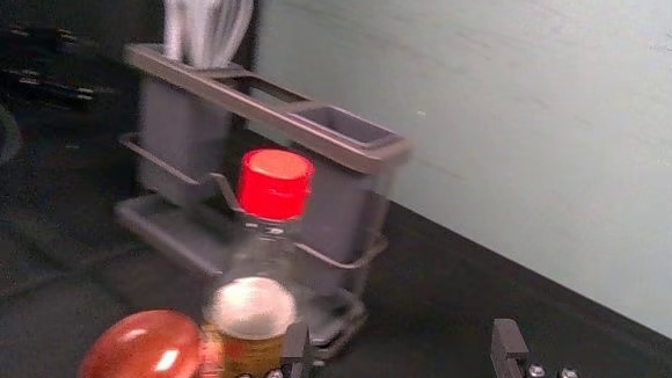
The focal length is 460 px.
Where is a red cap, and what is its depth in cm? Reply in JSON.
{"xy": [274, 187], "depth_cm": 19.3}
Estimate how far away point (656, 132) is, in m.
0.671
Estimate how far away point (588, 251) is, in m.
0.758
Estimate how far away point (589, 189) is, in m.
0.736
